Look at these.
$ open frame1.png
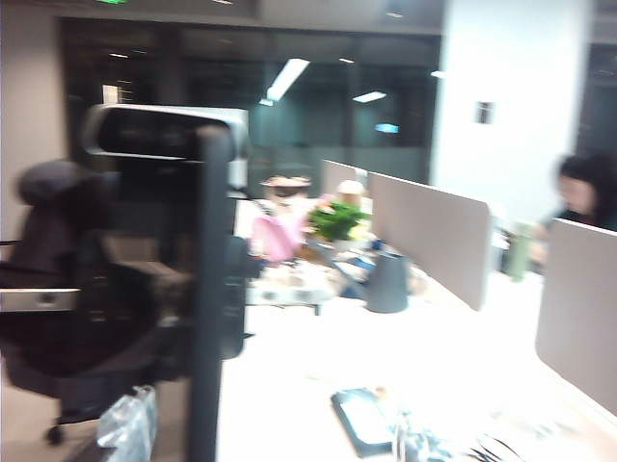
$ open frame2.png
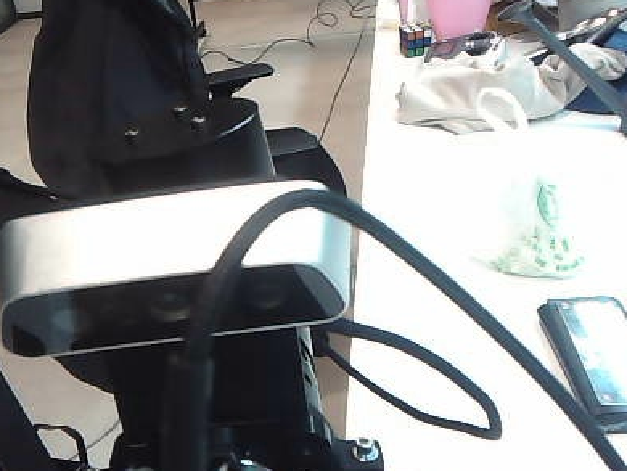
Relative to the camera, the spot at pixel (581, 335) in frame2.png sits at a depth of 0.8 m.
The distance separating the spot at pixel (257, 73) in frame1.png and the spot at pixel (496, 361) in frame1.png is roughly 4.8 m.
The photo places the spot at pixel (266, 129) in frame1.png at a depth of 5.3 m.
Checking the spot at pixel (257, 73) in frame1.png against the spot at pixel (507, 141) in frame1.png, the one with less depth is the spot at pixel (507, 141) in frame1.png.
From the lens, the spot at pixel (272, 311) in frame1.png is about 1.3 m away.
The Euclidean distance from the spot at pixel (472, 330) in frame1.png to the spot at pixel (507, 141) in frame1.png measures 2.8 m.
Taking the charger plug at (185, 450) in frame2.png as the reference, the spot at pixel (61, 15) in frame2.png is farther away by 1.4 m.
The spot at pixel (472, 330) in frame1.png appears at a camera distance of 1.2 m.
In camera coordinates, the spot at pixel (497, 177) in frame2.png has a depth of 1.1 m.
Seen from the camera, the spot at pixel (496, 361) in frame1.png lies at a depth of 1.0 m.
